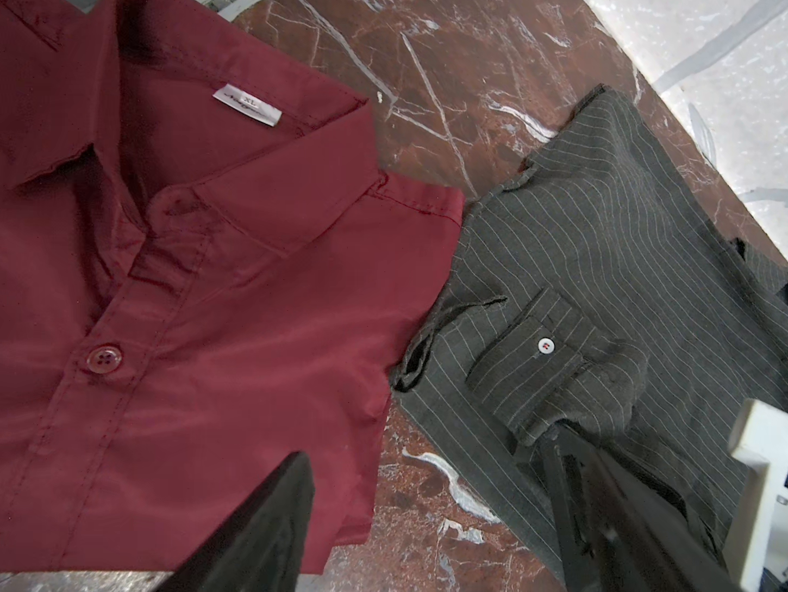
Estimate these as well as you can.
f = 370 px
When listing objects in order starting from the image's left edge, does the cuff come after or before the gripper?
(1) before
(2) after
(2) after
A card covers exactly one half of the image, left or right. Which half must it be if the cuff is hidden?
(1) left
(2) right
(2) right
